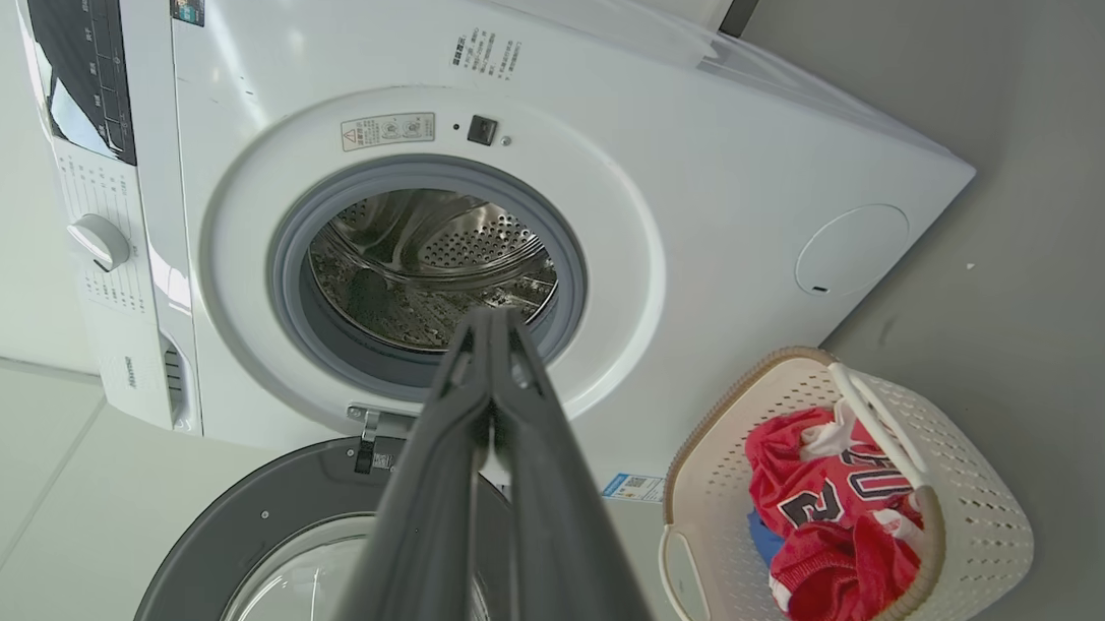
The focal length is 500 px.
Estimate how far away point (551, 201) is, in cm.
48.0
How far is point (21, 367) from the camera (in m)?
1.336
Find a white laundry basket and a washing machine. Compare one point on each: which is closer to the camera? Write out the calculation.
White laundry basket: at (978, 550), depth: about 33.5 cm
Washing machine: at (390, 135), depth: about 43.7 cm
Comparison: 33.5 < 43.7
Answer: white laundry basket
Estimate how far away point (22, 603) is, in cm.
92.5
